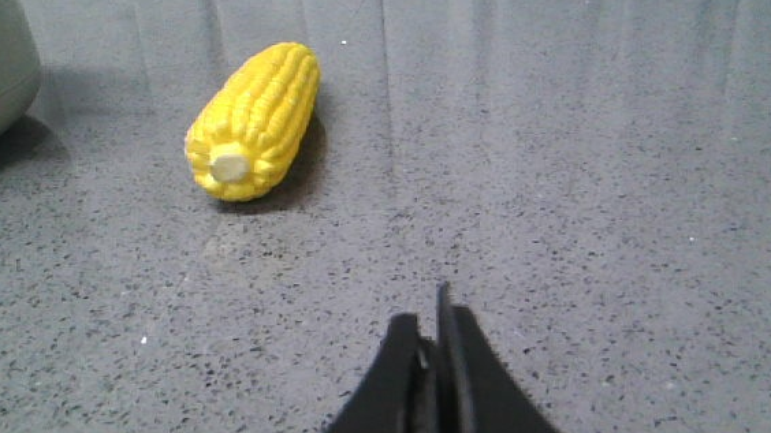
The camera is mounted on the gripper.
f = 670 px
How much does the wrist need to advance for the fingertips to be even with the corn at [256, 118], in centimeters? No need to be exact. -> Roughly 20 cm.
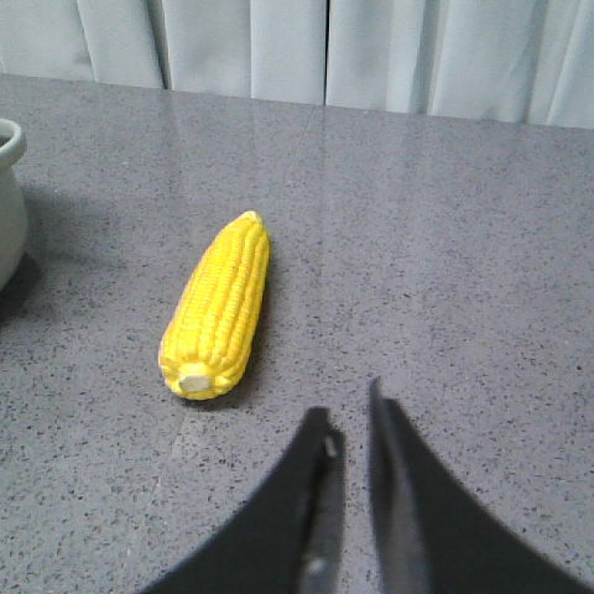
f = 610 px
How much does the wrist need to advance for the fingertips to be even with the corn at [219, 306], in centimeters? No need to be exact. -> Roughly 23 cm.
